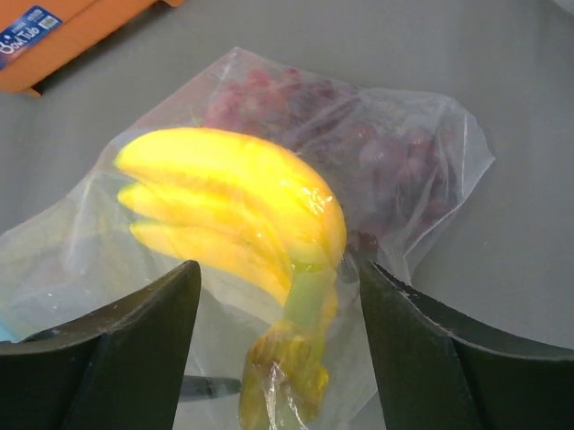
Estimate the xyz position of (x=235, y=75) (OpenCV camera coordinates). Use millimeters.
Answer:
(-49, -133, 343)

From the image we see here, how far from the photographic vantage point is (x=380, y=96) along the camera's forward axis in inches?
10.88

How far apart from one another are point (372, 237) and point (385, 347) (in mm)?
148

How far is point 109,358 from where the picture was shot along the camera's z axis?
0.071 metres

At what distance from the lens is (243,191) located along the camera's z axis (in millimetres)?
192

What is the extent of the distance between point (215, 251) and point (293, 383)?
81 mm

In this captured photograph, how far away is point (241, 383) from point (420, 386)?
0.101 metres

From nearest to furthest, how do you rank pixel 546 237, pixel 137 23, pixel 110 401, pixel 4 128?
pixel 110 401 → pixel 546 237 → pixel 137 23 → pixel 4 128

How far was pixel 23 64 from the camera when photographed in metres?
0.422

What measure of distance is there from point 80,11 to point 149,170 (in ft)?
0.898

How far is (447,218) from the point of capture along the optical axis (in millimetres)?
240

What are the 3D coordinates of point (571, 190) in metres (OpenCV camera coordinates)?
(0.171, -0.015, 0.213)

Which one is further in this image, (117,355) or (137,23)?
(137,23)

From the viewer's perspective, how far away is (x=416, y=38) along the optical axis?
0.273m

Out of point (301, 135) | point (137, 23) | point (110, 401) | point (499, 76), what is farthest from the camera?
point (137, 23)

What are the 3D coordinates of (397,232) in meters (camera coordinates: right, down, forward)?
(0.077, 0.012, 0.248)

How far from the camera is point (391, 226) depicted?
25.0cm

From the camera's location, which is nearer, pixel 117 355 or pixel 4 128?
pixel 117 355

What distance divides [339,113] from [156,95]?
21.5 cm

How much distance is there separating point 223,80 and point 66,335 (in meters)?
0.317

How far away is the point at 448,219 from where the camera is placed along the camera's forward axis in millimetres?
239

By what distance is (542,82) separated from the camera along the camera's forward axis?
9.07 inches

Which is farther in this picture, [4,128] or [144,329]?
[4,128]
